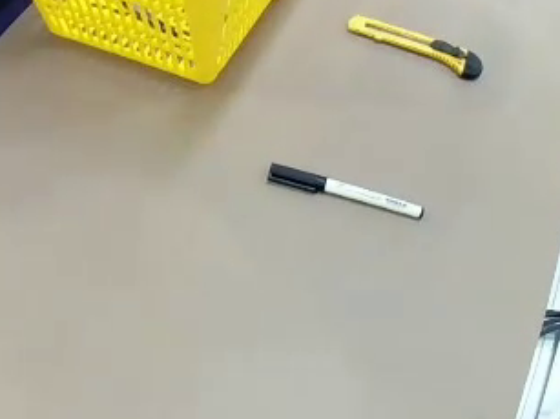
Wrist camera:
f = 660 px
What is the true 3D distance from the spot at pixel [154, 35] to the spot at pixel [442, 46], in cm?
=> 29.5cm
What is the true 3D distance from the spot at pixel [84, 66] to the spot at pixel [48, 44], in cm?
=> 5.6cm
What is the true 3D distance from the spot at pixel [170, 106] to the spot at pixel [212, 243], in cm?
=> 15.1cm
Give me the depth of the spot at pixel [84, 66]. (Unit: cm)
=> 62.8cm
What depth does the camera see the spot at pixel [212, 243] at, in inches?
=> 21.1in
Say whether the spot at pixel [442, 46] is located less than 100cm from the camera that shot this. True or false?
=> True
